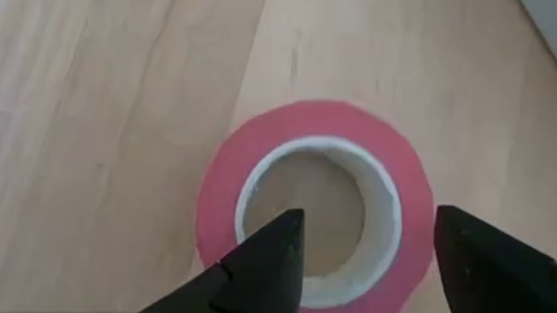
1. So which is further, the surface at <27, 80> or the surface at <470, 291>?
The surface at <27, 80> is farther.
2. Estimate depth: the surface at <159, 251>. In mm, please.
126 mm from the camera.
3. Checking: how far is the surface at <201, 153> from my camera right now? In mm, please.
It's roughly 129 mm from the lens.
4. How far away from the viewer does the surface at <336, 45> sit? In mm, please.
136 mm, roughly.
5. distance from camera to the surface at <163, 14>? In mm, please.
131 mm, roughly.
